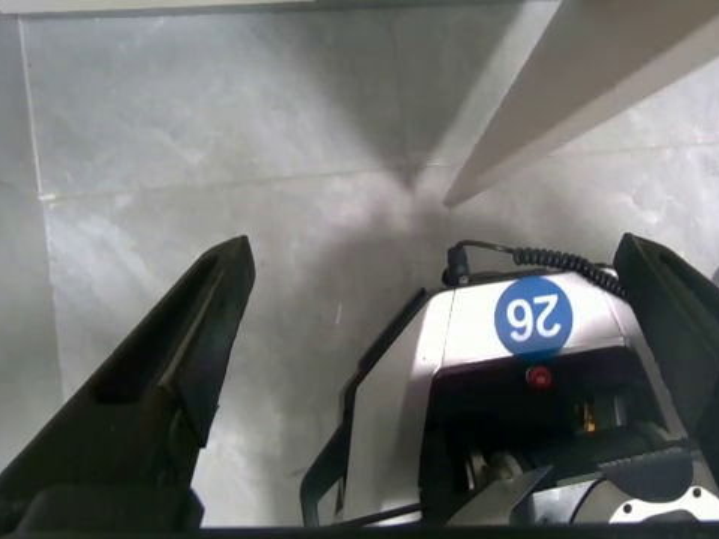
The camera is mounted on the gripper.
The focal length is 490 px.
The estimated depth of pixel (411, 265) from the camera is 785 millimetres.
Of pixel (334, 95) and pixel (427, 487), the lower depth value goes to pixel (427, 487).
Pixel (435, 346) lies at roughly 525 millimetres from the camera.
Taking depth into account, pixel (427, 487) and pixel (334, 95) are 591 millimetres apart.
